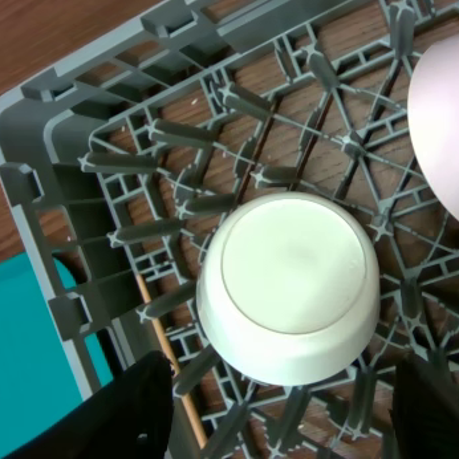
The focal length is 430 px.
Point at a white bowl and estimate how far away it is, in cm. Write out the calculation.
Location: (289, 275)
Edges: (287, 193), (287, 385)
Apparent span = 385 - 193 = 192 px
Actual span ~ 11.1 cm
Depth = focal length * actual span / apparent span = 430 * 11.1 / 192 = 24.9 cm
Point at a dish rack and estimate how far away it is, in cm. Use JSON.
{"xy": [230, 101], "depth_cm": 25.0}
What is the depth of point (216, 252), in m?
0.241
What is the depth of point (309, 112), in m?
0.323
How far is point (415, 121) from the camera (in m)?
0.211
